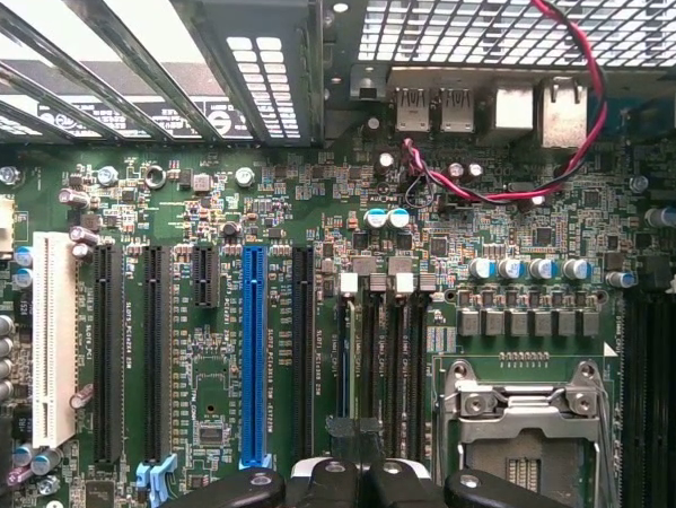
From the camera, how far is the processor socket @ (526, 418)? 18.5 centimetres.
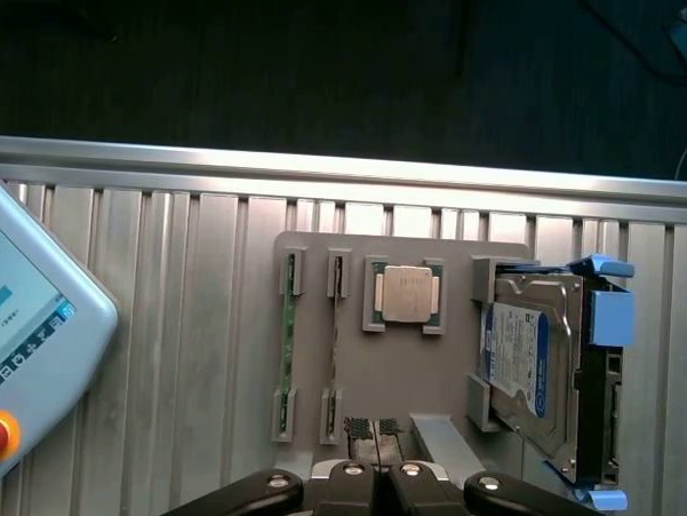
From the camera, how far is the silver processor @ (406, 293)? 34.8 centimetres.
